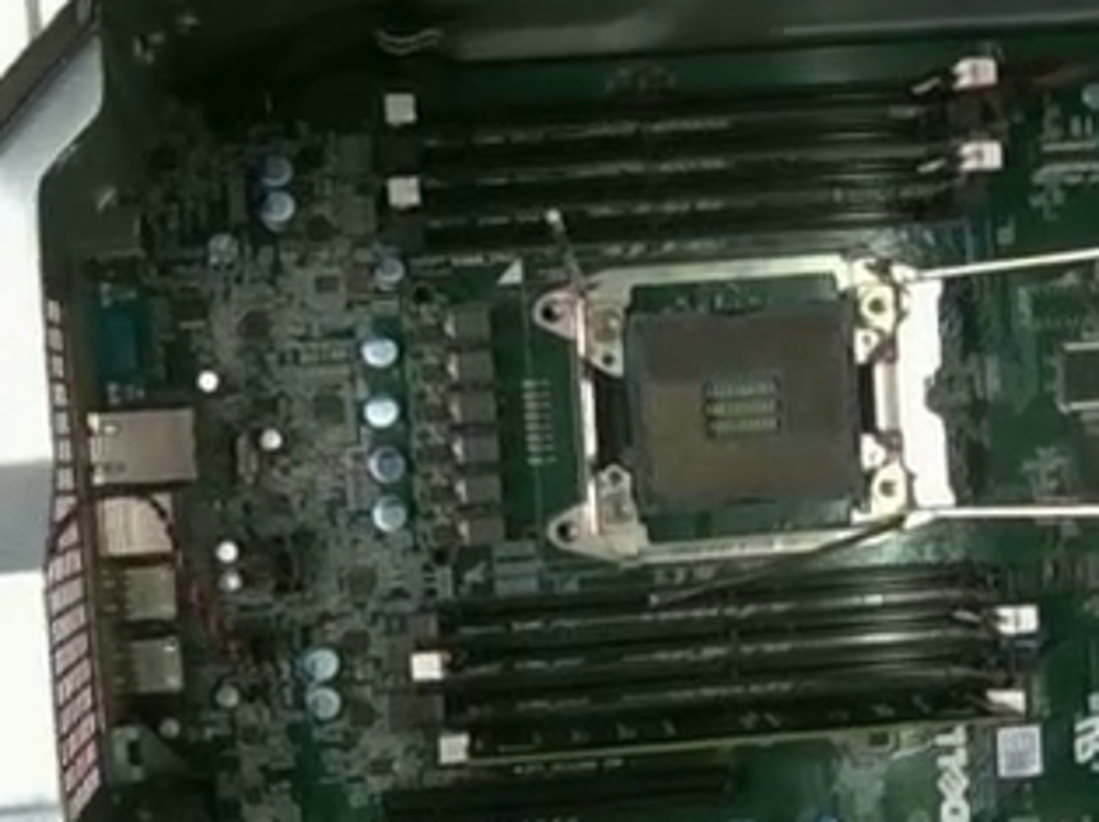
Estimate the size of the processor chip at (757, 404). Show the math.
Physical span ≈ 5.8 cm
Edge pixels: (631, 414), (854, 397)
Span in the image = √((854 - 631)² + (414 - 397)²) = 224 px
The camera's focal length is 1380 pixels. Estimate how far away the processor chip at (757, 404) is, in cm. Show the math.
Distance from the camera = focal length × physical span / span in the image = 1380 × 5.8 / 224 = 35.7 cm
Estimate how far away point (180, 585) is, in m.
0.346
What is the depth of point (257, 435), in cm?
35.0
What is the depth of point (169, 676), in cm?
33.8
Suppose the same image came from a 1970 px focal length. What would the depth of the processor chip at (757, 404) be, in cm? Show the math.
Distance from the camera = focal length × physical span / span in the image = 1970 × 5.8 / 224 = 51.0 cm
